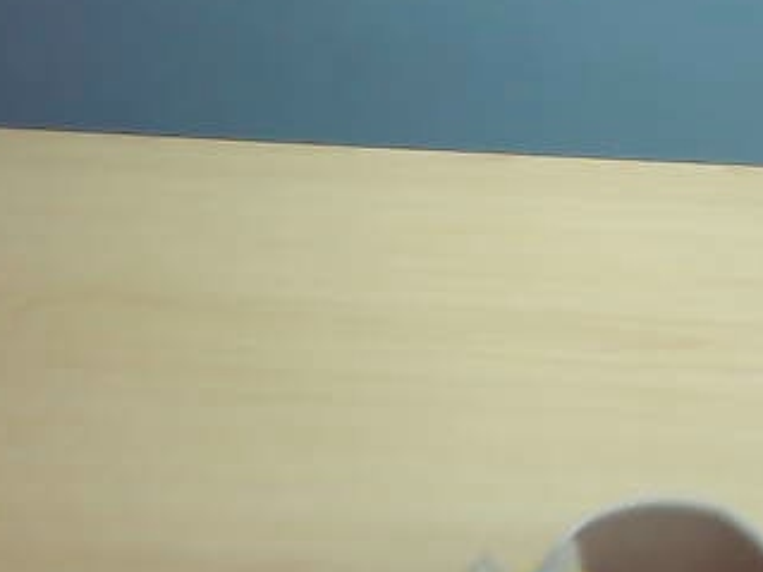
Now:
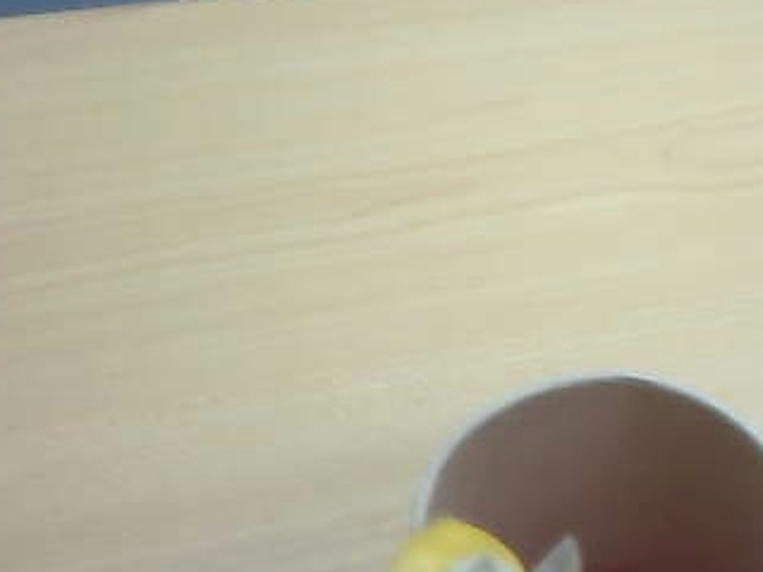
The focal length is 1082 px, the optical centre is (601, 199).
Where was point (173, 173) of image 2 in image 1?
[492, 289]
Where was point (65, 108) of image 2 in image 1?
[435, 225]
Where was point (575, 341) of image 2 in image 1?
[742, 488]
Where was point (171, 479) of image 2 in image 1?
[430, 509]
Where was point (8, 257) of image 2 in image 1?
[371, 326]
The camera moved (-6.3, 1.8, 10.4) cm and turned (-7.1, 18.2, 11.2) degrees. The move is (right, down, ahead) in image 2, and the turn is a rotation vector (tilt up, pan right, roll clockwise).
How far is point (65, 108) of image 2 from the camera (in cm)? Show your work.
Same point in image 1: (435, 225)
Lens distortion: small
Without the rotation = (435, 225) rotated by (7.1, -18.2, -11.2) degrees = (48, 158)
Disparity in y = 158 - 108 = 50 px
Pixels from centre = 158 - 199 = -41 px
Depth = (focal length × move down - pixels from centre × move ahead) / disparity = (1082 × 1.8 - (-41) × 10.4) / 50 = (1947.6 - (-426.4)) / 50 = 2374 / 50 = 47.5 cm
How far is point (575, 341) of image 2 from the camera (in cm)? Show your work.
Same point in image 1: (742, 488)
Lens distortion: small
Without the rotation = (742, 488) rotated by (7.1, -18.2, -11.2) degrees = (437, 350)
Disparity in x = 437 - 575 = -138 px
Pixels from centre = 437 - 601 = -164 px
Depth = (focal length × move right - pixels from centre × move ahead) / disparity = (1082 × (-6.3) - (-164) × 10.4) / (-138) = (-6816.6 - (-1705.6)) / (-138) = -5111 / (-138) = 37.0 cm
